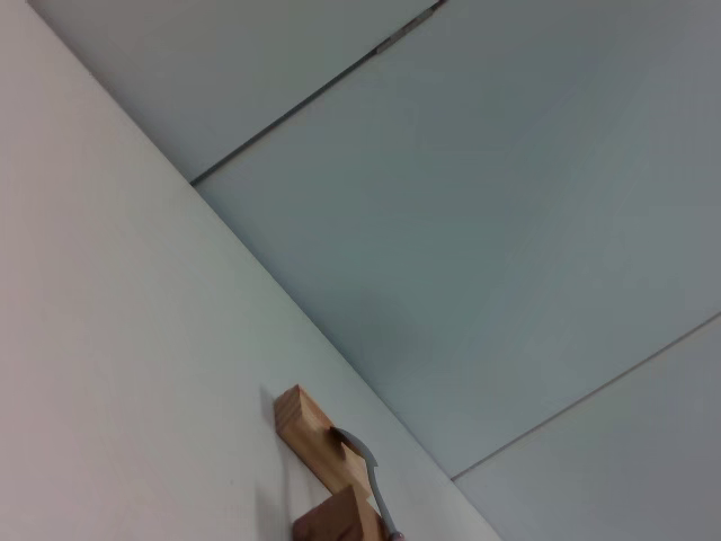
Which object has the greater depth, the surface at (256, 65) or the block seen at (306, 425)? The surface at (256, 65).
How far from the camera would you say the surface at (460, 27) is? Approx. 472 millimeters.
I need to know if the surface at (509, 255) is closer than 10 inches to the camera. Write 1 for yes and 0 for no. 0
